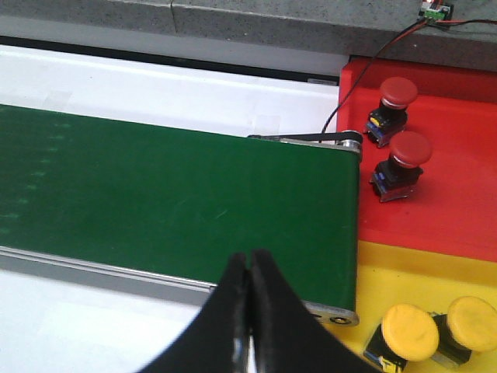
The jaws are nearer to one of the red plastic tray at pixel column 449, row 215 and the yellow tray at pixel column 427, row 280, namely the yellow tray.
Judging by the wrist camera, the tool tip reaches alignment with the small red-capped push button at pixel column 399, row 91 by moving up.
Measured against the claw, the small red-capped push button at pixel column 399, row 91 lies right.
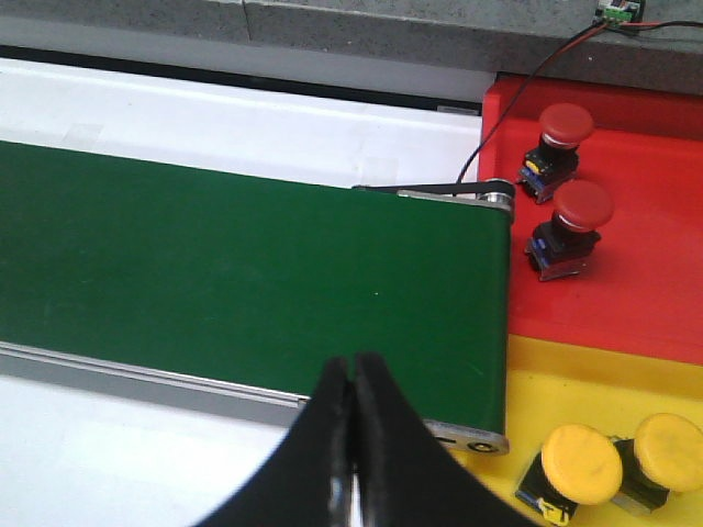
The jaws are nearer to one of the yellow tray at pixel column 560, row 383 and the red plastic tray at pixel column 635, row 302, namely the yellow tray.
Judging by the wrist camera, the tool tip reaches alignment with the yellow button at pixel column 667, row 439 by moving down.
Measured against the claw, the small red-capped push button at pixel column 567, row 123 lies right.
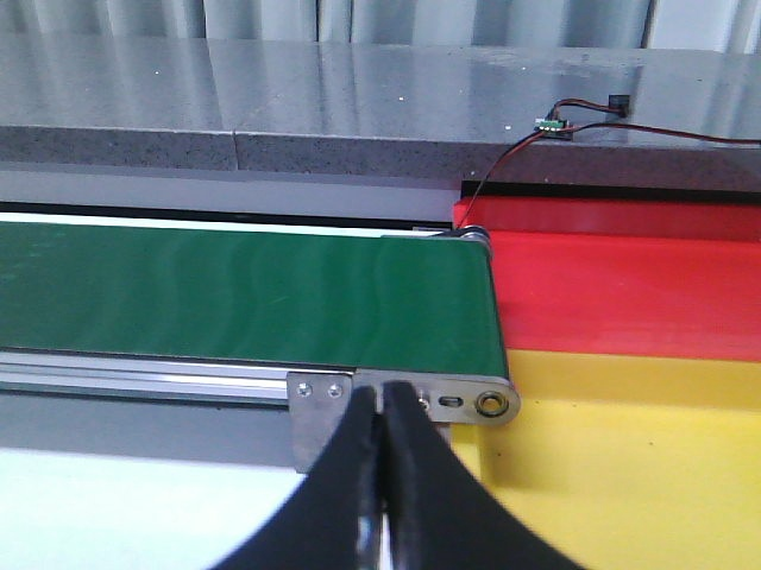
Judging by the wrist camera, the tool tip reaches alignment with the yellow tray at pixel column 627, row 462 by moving down.
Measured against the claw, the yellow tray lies right.
